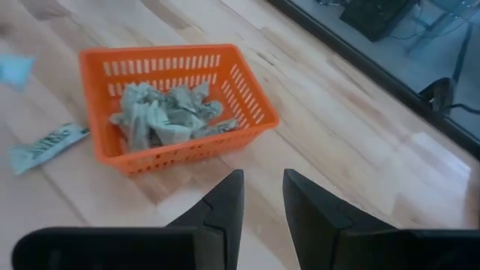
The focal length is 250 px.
how far in front of the tool tip is the orange bin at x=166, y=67, along the approach
Give it in cm. Round it.
17
Give the horizontal offset in the image from the fingertips to the orange bin. Give it in cm. Round it. Use signs: + is right.
-9
vertical offset of the orange bin from the tool axis in the end effector's frame, in cm? Round it. Use signs: + is up.
+3
